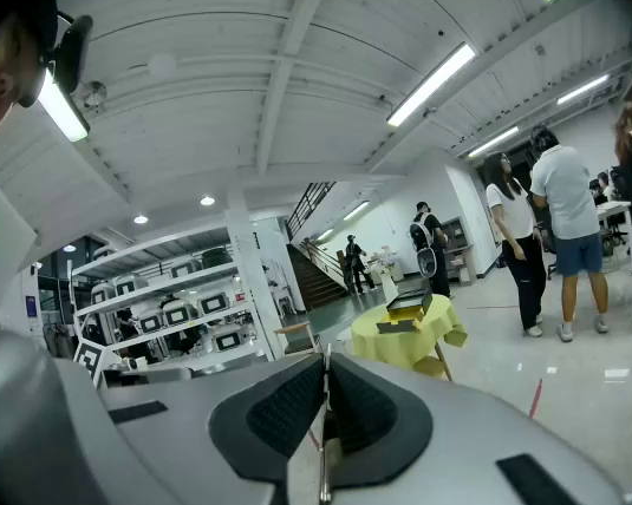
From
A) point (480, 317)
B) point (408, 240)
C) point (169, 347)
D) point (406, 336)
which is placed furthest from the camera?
point (408, 240)

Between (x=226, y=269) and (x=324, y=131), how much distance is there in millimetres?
2216

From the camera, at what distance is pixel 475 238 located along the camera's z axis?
9.325ft

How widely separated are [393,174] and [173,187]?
4275 mm

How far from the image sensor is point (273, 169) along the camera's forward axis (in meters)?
2.70

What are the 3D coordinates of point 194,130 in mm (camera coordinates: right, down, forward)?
(-1348, -1365, 1594)

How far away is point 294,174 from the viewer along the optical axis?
9.296 feet

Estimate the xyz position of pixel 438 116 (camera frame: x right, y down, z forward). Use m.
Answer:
(1.972, -2.315, 2.212)

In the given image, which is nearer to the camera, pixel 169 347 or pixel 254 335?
pixel 254 335

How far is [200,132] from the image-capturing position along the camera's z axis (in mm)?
1662

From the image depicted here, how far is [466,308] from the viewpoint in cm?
195.3

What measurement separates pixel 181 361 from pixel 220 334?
0.65 m

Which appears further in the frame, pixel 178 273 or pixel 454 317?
pixel 178 273

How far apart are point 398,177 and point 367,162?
1076 millimetres

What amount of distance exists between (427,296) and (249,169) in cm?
279.6

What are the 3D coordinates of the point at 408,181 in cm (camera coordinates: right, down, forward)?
(219.9, -176.8, 390.3)

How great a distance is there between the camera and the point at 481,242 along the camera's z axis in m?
2.92

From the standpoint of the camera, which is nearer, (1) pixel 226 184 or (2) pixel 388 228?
(1) pixel 226 184

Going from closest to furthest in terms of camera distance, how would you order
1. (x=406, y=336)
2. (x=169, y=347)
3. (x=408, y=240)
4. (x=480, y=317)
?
(x=406, y=336), (x=480, y=317), (x=169, y=347), (x=408, y=240)

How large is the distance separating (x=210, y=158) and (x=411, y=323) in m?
2.81

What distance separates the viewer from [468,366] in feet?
3.29

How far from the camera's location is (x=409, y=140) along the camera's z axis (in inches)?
113.03

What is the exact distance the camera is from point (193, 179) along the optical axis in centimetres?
226.0
